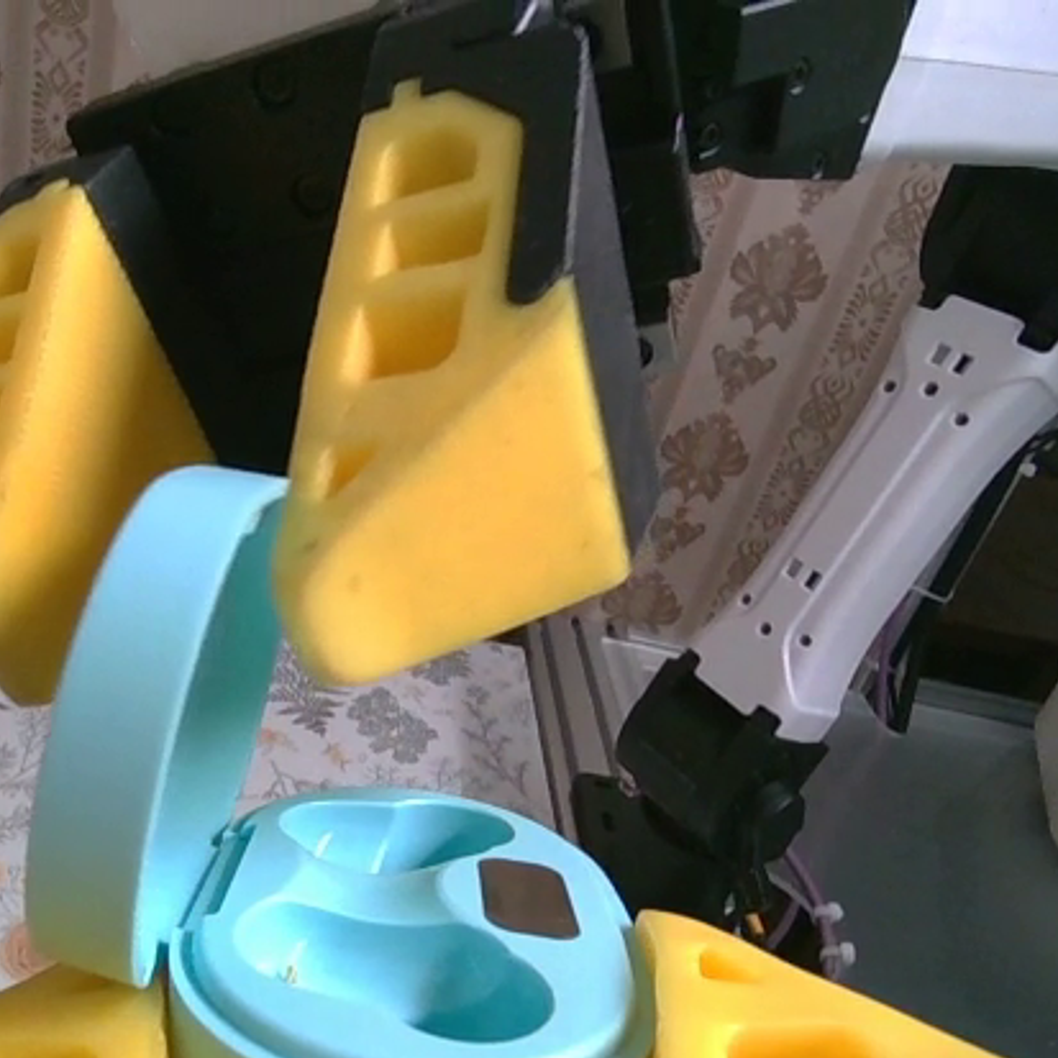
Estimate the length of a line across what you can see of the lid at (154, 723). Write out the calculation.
Real size ≈ 3.8 cm
Edges: (93, 968), (218, 469)
Size in pixels = √((218 − 93)² + (968 − 469)²) = 514 px
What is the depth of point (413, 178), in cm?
10.8
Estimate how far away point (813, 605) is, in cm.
43.3
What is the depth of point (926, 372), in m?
0.410
